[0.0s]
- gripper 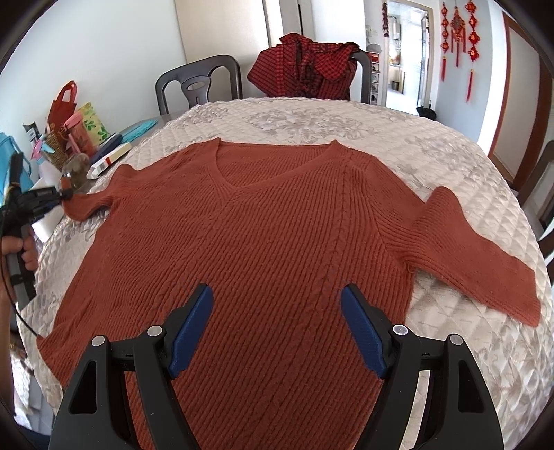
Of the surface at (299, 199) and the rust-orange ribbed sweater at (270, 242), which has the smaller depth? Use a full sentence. Depth-wise, of the surface at (299, 199) and the rust-orange ribbed sweater at (270, 242), the nearer is the rust-orange ribbed sweater at (270, 242).
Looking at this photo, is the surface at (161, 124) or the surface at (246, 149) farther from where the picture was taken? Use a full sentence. From the camera's viewpoint, the farther of the surface at (161, 124) and the surface at (246, 149) is the surface at (161, 124).
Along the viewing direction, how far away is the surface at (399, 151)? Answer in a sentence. The distance from the camera to the surface at (399, 151) comes out to 26.9 cm.
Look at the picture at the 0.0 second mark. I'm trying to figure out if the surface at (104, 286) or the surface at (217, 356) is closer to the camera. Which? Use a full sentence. Measured from the camera, the closer of the surface at (104, 286) and the surface at (217, 356) is the surface at (217, 356).
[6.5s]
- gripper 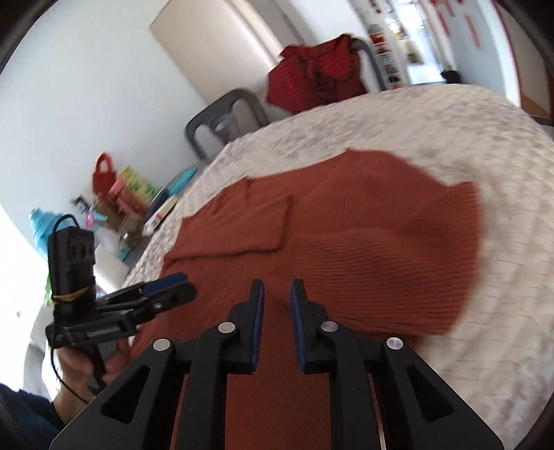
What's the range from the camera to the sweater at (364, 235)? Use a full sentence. The range from the camera to the sweater at (364, 235) is 14.9 cm.
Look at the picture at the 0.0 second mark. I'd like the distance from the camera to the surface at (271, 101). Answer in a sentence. The distance from the camera to the surface at (271, 101) comes out to 49.8 cm.
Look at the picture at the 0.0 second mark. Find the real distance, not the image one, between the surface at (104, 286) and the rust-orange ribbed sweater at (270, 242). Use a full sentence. The segment joining the surface at (104, 286) and the rust-orange ribbed sweater at (270, 242) has a length of 17.0 cm.
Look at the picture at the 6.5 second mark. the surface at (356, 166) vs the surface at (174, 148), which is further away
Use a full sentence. In terms of distance to the camera, between the surface at (356, 166) and the surface at (174, 148) the larger belongs to the surface at (174, 148).
